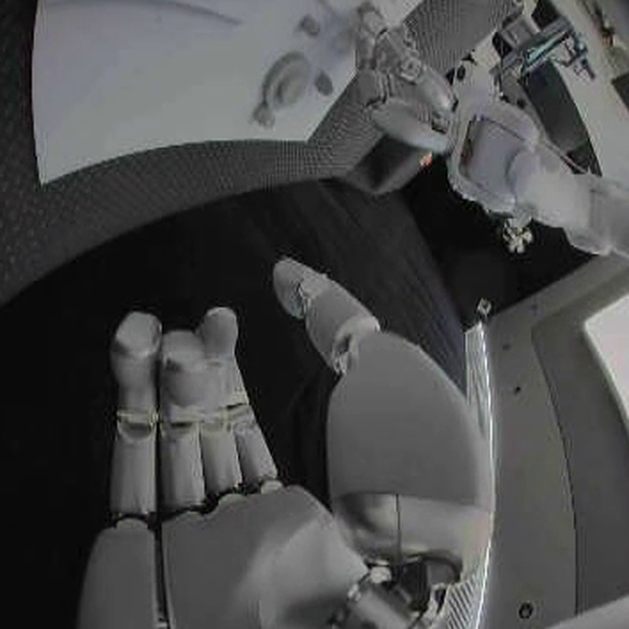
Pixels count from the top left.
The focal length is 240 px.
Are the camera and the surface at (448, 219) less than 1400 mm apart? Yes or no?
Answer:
no
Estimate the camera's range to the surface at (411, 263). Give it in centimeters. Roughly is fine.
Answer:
Around 210 cm.
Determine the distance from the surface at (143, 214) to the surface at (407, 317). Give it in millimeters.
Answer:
Roughly 1736 mm in a straight line.
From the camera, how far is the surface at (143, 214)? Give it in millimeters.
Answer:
Estimated at 227 mm.
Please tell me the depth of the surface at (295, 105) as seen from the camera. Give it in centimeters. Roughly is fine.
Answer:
About 29 cm.
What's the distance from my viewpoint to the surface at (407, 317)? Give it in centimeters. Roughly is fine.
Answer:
That's 172 cm.
